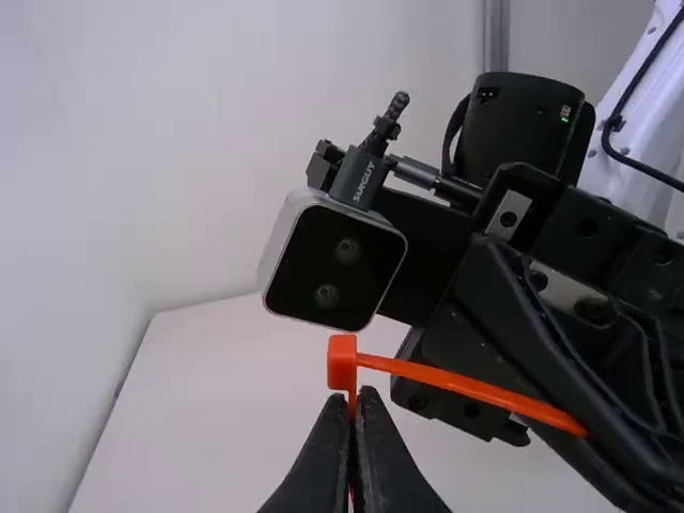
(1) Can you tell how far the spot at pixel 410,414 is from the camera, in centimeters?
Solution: approx. 56.2 cm
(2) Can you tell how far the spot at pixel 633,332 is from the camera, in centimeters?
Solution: approx. 12.5 cm
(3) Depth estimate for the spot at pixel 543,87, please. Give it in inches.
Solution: approx. 8.0 in
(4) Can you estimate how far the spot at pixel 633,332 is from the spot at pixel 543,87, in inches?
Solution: approx. 5.2 in
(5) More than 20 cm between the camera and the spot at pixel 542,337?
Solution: no
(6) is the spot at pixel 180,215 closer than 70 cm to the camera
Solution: no
